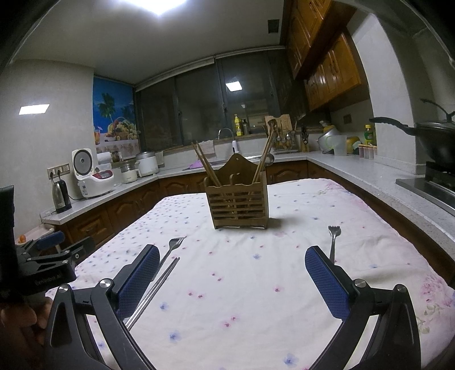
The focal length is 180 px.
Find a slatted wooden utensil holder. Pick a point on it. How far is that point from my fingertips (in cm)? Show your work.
Where the fingertips would meet: pixel (232, 243), depth ≈ 12.9 cm
Slatted wooden utensil holder: pixel (236, 203), depth ≈ 43.1 cm
Forward = object depth − fingertip depth = 43.1 − 12.9 = 30.2 cm
Right of the fingertips ≈ 1.2 cm
Down from the fingertips ≈ -1.7 cm
Straight-line distance = √(forward² + right² + down²) = √(30.2² + 1.2² + (-1.7)²) = 30.3 cm
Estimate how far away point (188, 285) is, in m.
0.27
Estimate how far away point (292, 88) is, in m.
1.79
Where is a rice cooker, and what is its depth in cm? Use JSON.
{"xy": [146, 163], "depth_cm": 181.7}
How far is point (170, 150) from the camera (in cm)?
217.7
